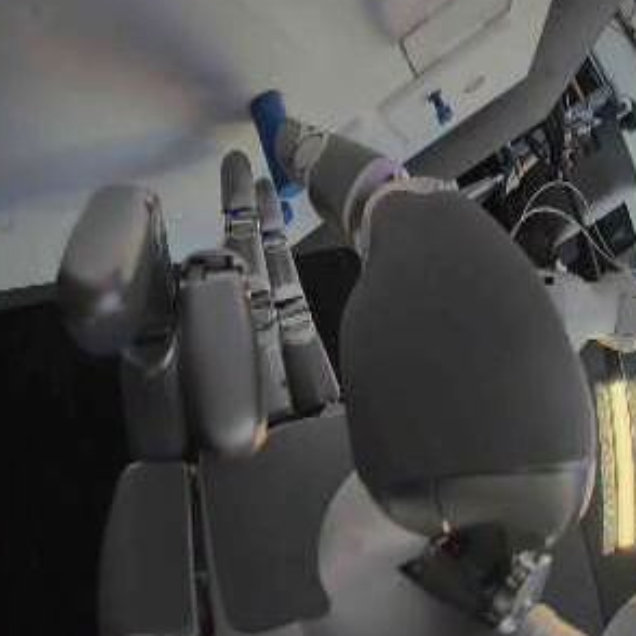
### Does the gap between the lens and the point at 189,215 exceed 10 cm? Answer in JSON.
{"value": true}

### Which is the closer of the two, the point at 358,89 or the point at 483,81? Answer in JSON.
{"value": "point at 358,89"}

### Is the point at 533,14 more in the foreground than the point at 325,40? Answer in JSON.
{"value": false}

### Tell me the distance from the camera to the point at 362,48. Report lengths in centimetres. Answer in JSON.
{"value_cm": 12.4}

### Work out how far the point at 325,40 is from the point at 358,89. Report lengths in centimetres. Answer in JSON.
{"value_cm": 5.3}

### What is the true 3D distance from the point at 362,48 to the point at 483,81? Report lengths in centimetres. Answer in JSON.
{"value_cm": 15.5}

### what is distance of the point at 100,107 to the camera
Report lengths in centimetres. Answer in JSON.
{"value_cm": 8.5}

